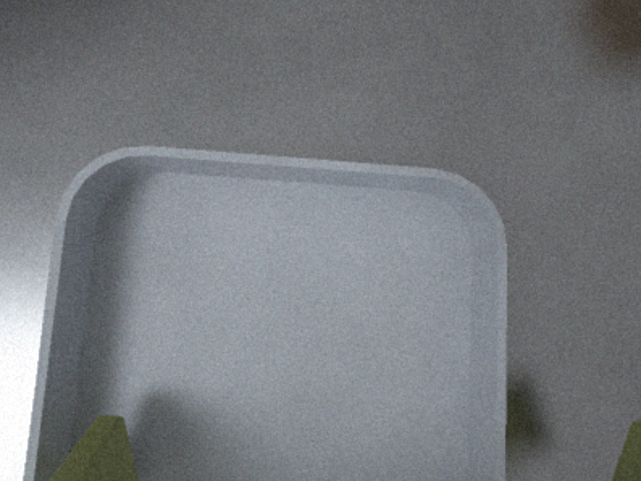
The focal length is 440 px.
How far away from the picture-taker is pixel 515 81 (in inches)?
5.01

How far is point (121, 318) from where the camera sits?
10.9 centimetres

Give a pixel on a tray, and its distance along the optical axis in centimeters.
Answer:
[278, 341], 11.2 centimeters

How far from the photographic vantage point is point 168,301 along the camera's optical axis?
110mm

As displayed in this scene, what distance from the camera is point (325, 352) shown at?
112 millimetres

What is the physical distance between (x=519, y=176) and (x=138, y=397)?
0.383 ft

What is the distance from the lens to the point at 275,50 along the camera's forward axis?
0.402 ft

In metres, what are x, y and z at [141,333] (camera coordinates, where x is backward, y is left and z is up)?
(-0.109, 0.044, -0.023)

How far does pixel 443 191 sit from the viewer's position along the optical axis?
11.2 centimetres

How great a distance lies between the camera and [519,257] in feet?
0.400

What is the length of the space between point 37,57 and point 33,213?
0.138ft

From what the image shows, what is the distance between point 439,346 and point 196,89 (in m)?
0.095

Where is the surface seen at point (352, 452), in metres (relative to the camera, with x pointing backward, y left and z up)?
(-0.110, -0.008, -0.053)

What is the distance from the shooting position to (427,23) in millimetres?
127

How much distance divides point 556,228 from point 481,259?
0.030 m
